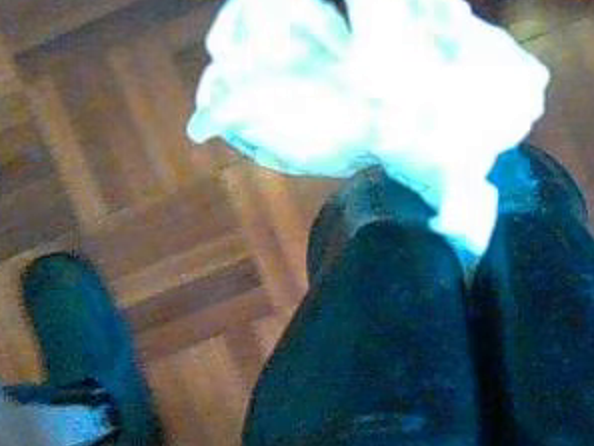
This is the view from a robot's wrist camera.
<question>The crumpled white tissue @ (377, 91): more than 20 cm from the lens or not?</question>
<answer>No.</answer>
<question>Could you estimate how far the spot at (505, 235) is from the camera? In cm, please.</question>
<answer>6.4</answer>
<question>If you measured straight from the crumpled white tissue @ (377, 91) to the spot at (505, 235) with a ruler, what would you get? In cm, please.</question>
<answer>2.1</answer>
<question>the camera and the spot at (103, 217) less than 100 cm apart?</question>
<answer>Yes.</answer>
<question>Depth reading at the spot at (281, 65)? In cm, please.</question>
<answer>8.1</answer>
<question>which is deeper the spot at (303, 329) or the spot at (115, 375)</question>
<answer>spot at (115, 375)</answer>
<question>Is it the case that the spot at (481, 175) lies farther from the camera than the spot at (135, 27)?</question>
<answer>No.</answer>
